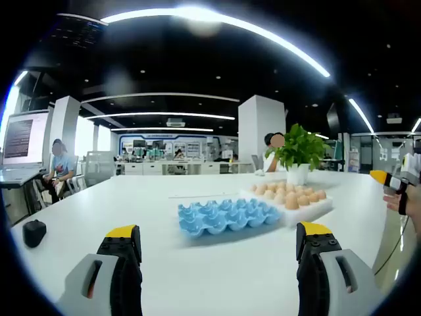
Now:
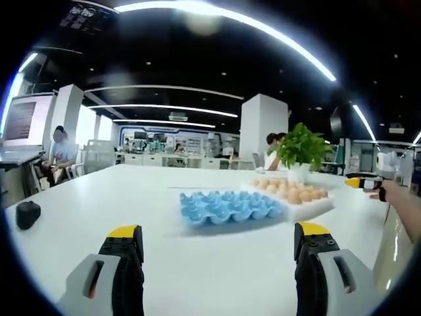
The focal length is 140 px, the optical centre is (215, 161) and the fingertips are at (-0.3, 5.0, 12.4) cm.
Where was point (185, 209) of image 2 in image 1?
[183, 221]
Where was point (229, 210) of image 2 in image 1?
[226, 221]
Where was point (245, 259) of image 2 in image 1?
[242, 268]
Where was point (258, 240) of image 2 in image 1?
[254, 248]
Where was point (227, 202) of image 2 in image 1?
[224, 212]
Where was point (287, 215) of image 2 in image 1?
[284, 221]
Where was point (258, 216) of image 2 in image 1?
[254, 225]
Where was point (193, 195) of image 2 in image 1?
[191, 206]
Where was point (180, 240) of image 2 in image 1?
[180, 251]
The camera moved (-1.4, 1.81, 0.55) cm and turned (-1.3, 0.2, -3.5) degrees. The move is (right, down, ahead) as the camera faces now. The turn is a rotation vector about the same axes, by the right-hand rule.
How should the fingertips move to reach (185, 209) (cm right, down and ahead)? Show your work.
Same point in image 1: (183, 221)
Lens distortion: small
With the camera's turn undone = (183, 221) rotated by (1.3, -0.2, 3.5) degrees = (179, 215)
Parallax in x = 179 - 185 = -6 px, too small to triangulate
Estimated depth ~ 25.7 cm
Right of the camera ~ -5.9 cm
Down from the camera ~ 9.3 cm
From the fingertips = (right, down, depth) - fingertips = (-5.9, 9.3, 25.7) - (-0.3, 5.0, 12.4) = (-5.6, 4.3, 13.3) cm
Between the fingers? no
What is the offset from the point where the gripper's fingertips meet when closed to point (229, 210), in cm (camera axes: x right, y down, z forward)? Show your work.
Same point in image 1: (226, 221)
Lens distortion: small
With the camera's turn undone = (226, 221) rotated by (1.3, -0.2, 3.5) degrees = (222, 218)
Parallax in y = 218 - 210 = 8 px, too small to triangulate
Estimated depth ~ 26.6 cm
Right of the camera ~ 2.9 cm
Down from the camera ~ 10.0 cm
From the fingertips = (right, down, depth) - fingertips = (2.9, 10.0, 26.6) - (-0.3, 5.0, 12.4) = (3.2, 5.0, 14.2) cm
Between the fingers? no
